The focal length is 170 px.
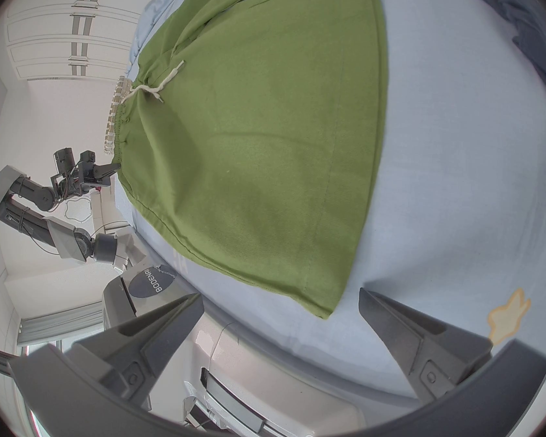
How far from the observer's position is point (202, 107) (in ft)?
0.473

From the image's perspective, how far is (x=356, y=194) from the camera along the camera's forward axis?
0.252 ft

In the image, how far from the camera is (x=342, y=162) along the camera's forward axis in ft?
0.259

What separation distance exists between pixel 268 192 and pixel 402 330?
0.099 m

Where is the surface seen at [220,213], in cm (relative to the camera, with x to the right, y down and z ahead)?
(-4.1, -0.4, 12.9)

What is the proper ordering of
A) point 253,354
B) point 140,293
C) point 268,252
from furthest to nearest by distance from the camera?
point 140,293 > point 253,354 > point 268,252

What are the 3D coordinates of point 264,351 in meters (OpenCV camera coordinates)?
(-0.008, 0.122, 0.131)

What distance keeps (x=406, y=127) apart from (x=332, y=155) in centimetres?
4.1

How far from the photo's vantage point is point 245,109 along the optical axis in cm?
11.2

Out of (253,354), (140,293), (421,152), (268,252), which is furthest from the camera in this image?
(140,293)

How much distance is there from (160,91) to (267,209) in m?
0.287

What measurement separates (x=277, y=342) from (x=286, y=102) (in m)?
0.190

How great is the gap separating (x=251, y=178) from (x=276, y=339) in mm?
137

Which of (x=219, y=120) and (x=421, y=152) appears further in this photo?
(x=219, y=120)

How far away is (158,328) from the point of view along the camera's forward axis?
0.171 feet

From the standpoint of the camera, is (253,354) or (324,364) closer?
(324,364)

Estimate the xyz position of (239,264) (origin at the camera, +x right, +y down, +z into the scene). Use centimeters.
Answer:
(-2.5, 3.4, 12.3)

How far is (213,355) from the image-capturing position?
0.505ft

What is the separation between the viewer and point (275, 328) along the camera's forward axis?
0.131m

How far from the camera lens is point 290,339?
0.123m

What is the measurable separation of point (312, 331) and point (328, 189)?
10.1 cm

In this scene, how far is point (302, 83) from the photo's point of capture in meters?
0.084

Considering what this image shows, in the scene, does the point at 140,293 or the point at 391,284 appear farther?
the point at 140,293
